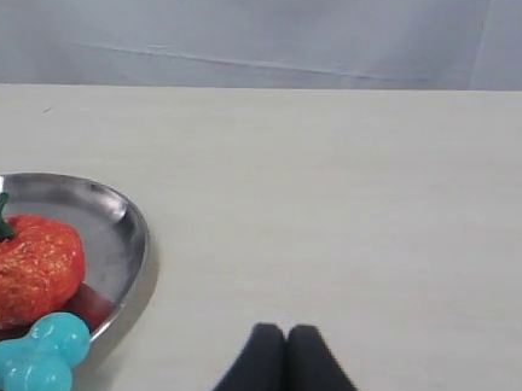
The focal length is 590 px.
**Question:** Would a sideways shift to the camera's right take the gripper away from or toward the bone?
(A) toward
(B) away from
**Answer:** B

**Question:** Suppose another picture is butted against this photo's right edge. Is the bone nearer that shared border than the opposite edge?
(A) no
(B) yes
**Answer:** A

